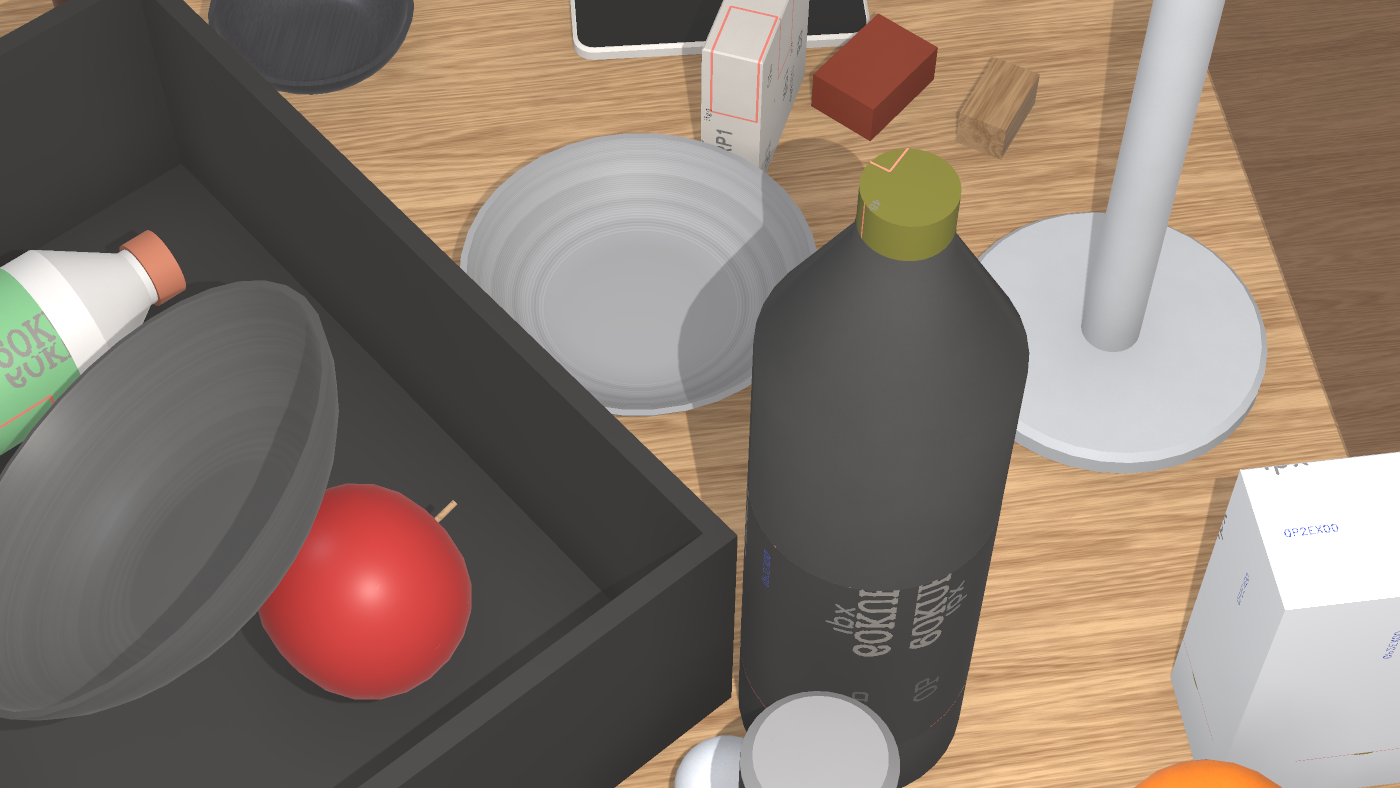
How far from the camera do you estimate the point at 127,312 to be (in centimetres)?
102.2

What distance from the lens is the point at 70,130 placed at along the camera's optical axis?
1061mm

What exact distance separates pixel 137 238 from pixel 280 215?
61 millimetres

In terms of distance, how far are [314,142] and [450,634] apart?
21.0 centimetres

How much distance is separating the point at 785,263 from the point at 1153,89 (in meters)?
0.210

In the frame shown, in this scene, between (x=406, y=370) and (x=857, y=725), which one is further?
(x=406, y=370)

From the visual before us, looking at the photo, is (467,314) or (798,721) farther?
(467,314)

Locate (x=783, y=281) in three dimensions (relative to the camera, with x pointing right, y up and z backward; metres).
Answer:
(0.027, 0.036, -0.786)

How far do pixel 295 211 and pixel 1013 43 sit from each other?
0.364m

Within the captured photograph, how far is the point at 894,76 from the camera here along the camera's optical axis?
1134 millimetres

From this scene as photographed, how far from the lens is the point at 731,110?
42.43 inches

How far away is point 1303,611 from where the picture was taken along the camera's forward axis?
0.824 m

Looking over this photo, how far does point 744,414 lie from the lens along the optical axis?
41.31 inches

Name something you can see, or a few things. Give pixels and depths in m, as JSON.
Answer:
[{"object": "bowl", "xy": [313, 39], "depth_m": 1.169}, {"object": "box", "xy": [752, 75], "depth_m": 1.055}]

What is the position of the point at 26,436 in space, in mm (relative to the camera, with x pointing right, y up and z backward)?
(-278, -18, -1012)

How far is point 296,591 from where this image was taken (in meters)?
0.895

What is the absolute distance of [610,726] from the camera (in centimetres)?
90.5
